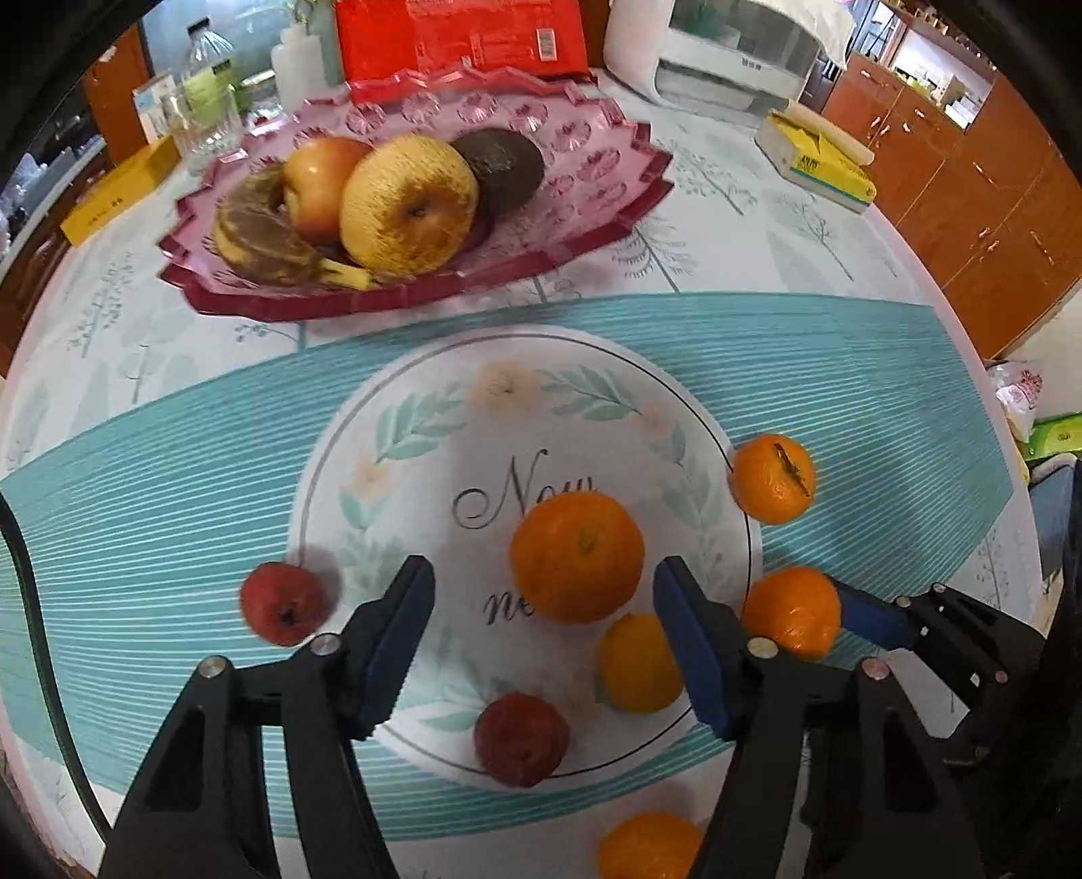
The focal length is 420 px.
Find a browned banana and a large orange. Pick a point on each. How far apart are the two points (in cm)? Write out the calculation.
Browned banana: pixel (261, 237), depth ≈ 13.1 cm
Large orange: pixel (577, 555), depth ≈ 12.7 cm
Difference in the image plane ≈ 18.1 cm
Depth difference = 13.1 − 12.7 = 0.4 cm
Straight-line distance = √(difference in the image plane² + depth difference²) = √(18.1² + 0.4²) = 18.1 cm
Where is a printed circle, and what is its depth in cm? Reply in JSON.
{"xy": [433, 399], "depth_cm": 17.8}
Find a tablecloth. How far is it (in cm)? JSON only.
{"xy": [846, 352], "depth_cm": 22.4}
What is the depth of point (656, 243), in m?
0.235
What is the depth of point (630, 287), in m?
0.216
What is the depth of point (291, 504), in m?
0.154
